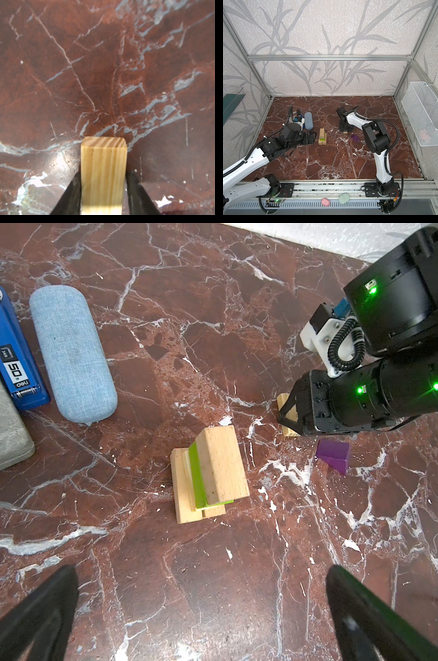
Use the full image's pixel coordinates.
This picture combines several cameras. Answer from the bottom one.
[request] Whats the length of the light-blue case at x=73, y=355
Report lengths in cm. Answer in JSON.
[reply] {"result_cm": 15.7}
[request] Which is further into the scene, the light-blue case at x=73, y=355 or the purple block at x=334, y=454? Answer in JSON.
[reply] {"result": "purple block"}
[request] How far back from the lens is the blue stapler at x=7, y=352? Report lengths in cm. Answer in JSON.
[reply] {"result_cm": 23.6}
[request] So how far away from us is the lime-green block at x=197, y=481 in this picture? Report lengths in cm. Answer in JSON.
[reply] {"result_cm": 23.9}
